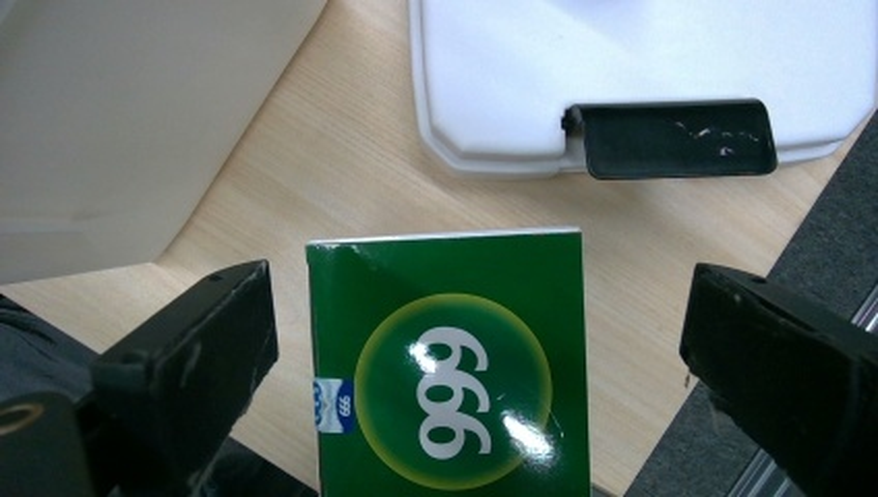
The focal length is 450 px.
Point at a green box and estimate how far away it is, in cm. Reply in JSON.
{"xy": [450, 313], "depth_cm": 11.9}
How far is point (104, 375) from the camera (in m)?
0.06
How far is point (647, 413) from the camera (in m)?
0.20
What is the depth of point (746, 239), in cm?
19.9
